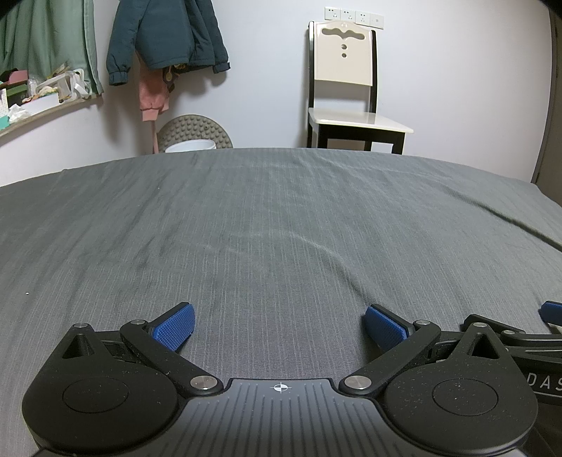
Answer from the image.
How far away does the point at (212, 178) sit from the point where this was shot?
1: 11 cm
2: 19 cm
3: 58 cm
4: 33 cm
4
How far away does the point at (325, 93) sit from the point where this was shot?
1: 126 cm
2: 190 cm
1
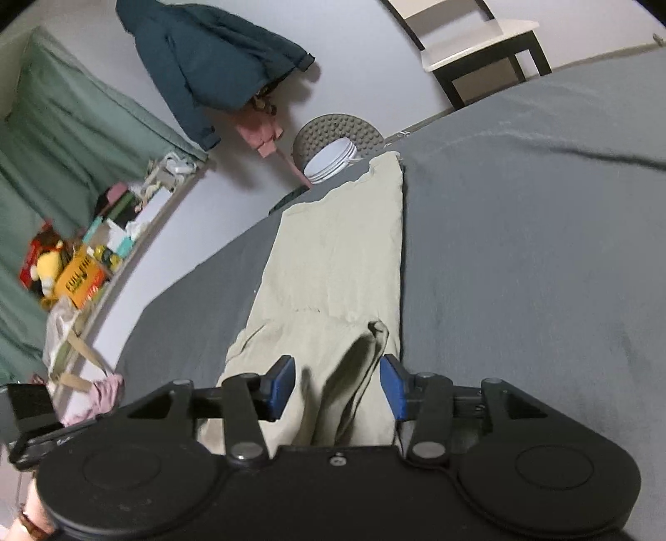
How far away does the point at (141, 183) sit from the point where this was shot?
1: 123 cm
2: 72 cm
1
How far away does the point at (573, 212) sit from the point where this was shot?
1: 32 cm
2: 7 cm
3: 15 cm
3
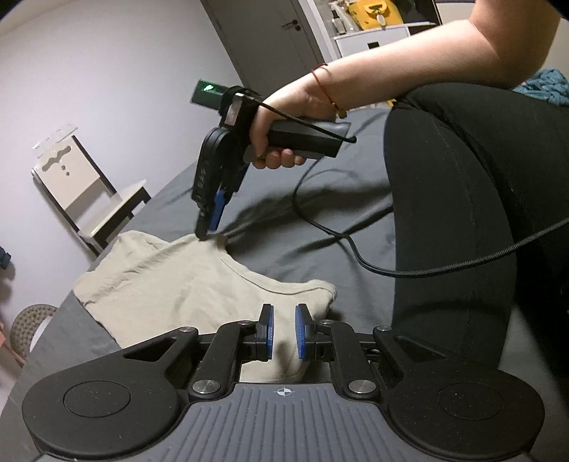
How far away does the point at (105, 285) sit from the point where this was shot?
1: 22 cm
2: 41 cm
2
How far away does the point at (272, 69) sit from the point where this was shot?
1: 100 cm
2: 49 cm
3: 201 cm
3
